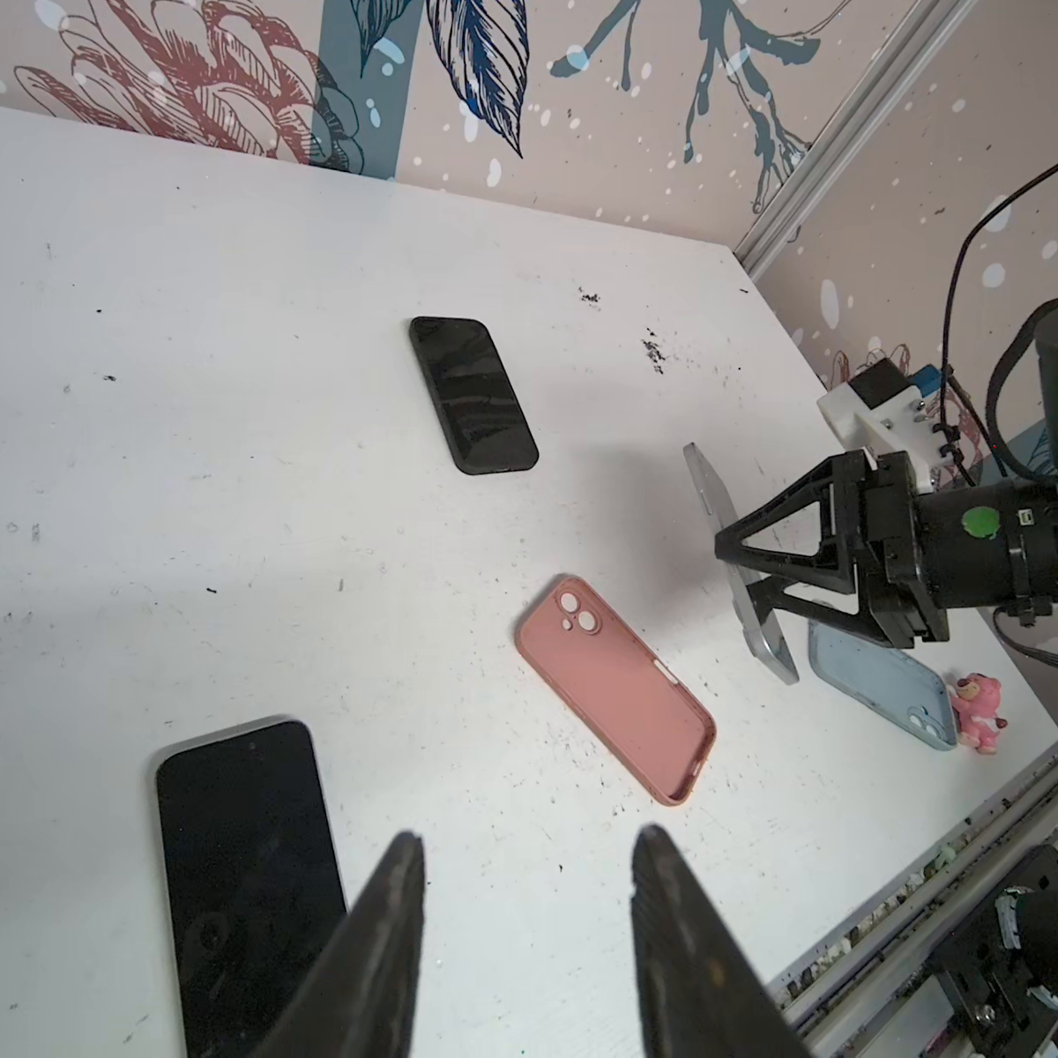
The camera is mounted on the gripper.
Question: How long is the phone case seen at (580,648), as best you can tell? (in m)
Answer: 0.154

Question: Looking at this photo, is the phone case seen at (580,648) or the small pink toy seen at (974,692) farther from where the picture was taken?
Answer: small pink toy

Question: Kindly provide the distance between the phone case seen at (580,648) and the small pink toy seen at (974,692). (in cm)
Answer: 39.2

